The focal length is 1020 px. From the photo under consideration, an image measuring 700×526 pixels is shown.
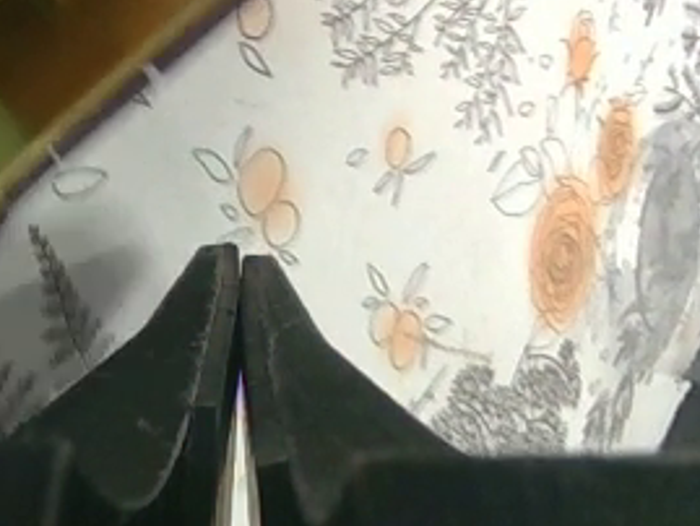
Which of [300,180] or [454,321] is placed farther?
[454,321]

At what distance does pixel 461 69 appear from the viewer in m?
0.230

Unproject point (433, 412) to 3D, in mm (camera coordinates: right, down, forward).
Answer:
(18, 33, 240)

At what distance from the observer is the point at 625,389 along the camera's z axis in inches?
13.19

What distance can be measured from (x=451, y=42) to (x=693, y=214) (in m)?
0.118

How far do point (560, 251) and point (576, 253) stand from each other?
10 millimetres

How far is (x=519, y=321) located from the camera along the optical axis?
0.883ft

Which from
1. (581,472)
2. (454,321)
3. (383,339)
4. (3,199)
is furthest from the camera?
(454,321)

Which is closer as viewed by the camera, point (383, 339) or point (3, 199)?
point (3, 199)

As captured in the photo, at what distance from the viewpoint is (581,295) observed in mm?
299

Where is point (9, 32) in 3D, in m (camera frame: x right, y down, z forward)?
(-0.041, -0.028, 0.119)

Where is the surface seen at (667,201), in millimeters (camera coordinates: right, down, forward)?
(94, -19, 315)

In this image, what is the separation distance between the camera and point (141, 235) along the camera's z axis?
0.522 feet

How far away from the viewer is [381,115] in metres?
0.208

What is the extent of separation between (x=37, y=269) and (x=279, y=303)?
0.044 metres

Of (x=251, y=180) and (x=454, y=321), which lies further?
(x=454, y=321)

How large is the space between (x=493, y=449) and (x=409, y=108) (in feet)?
0.314

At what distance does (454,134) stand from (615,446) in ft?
0.474

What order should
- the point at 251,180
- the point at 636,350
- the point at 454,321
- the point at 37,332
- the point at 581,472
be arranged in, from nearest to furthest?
the point at 581,472, the point at 37,332, the point at 251,180, the point at 454,321, the point at 636,350

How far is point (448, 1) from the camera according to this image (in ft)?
0.731

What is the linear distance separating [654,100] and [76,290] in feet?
0.751

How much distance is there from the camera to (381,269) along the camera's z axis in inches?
8.46

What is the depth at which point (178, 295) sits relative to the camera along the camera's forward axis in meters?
0.121
